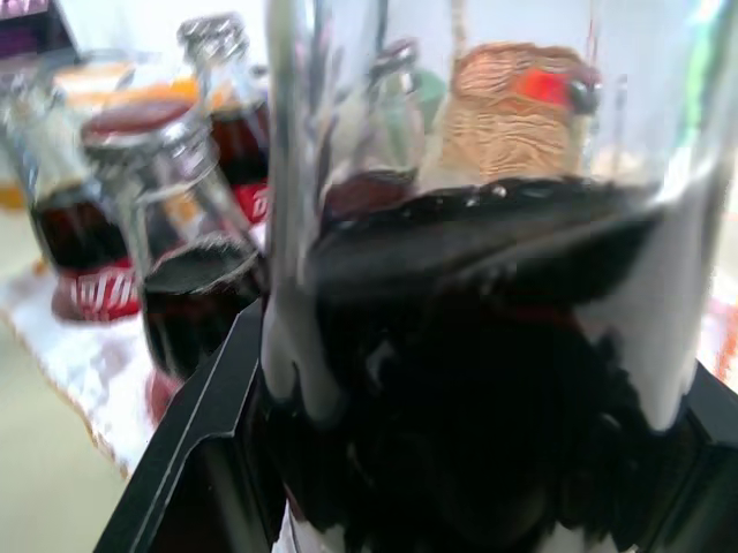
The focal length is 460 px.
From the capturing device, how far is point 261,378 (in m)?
0.06

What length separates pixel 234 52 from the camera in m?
0.21

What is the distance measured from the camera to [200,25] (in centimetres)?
21.1

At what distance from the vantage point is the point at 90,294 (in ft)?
0.62

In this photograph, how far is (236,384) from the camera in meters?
0.07

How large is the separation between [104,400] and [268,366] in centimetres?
11.9

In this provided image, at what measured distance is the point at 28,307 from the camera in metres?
0.19

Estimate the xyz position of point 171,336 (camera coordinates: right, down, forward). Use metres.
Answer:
(-0.052, 0.017, 0.121)

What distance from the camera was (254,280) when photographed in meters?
0.12

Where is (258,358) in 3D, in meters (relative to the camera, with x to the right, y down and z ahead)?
(-0.016, 0.013, 0.069)

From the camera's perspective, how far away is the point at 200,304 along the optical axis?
118 millimetres

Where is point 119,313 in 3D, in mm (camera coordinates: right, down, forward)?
(-102, 16, 186)

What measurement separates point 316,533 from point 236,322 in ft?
0.12

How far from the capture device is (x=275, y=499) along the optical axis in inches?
2.61
